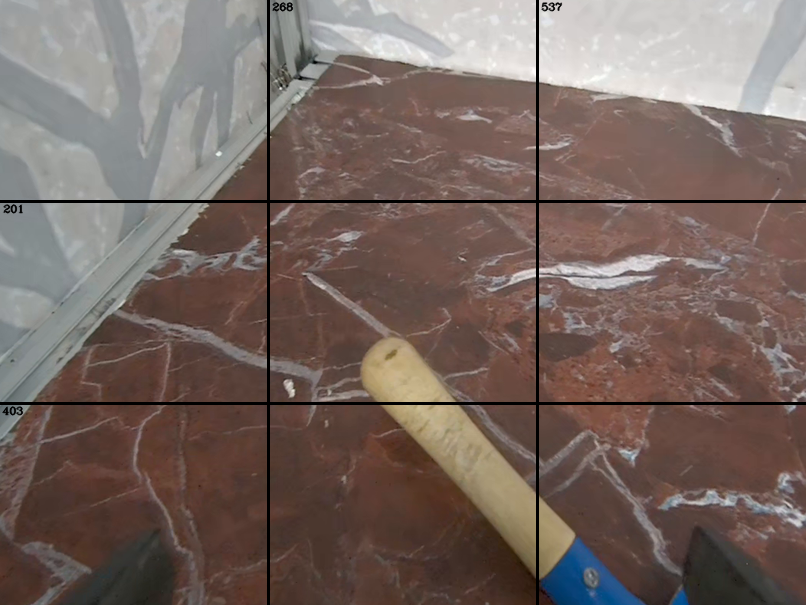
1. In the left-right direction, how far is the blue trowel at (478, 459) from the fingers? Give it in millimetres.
right: 18
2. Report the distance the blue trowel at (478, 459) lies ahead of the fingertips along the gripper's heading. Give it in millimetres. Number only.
65
